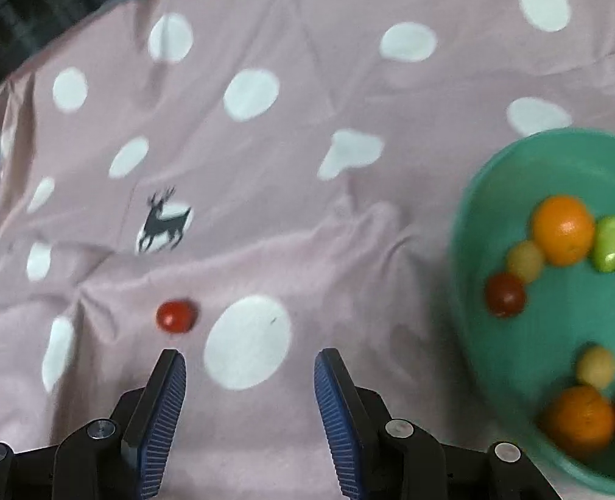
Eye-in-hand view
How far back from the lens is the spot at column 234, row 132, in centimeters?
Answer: 40.6
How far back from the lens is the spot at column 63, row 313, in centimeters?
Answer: 28.9
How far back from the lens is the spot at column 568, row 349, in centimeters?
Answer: 18.4
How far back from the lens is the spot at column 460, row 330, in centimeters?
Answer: 14.3
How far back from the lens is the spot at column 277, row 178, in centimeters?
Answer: 34.3
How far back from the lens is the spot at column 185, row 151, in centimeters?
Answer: 41.5
